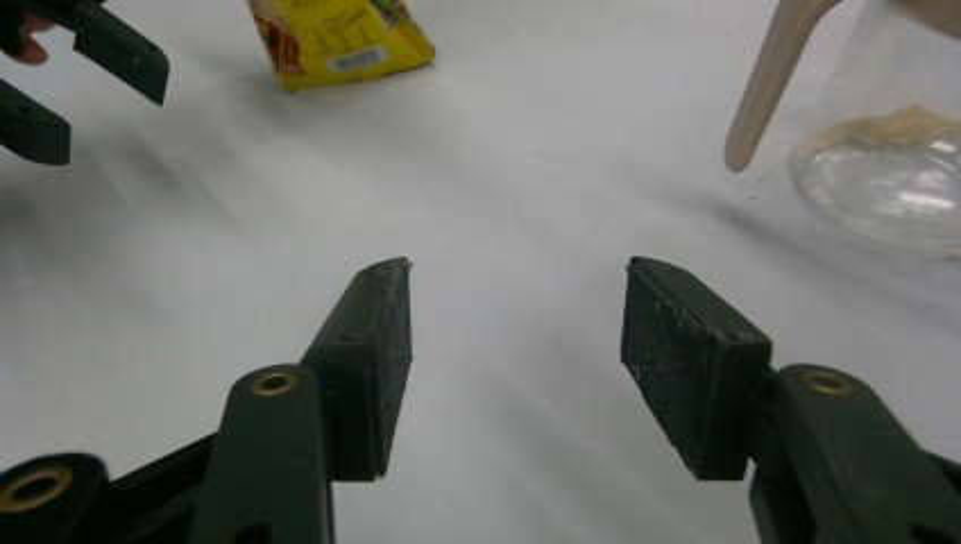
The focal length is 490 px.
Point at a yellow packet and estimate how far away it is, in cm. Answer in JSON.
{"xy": [334, 39], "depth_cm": 26.5}
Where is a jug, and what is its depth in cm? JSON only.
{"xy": [876, 157], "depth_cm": 20.1}
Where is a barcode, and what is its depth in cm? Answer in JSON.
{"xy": [368, 57], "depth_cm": 27.9}
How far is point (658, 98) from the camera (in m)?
0.245
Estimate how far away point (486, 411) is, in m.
0.164
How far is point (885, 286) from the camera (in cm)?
16.8
